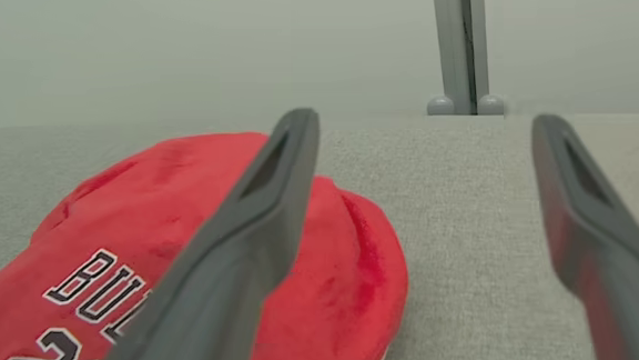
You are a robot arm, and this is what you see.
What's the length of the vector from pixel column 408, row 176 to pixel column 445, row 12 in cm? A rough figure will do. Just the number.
37
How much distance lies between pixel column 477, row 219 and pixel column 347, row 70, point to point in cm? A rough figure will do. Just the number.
48
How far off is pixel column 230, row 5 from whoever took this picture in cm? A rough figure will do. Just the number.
77
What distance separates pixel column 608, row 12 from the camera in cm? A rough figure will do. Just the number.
58
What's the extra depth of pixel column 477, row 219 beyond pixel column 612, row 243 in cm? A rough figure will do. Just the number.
24
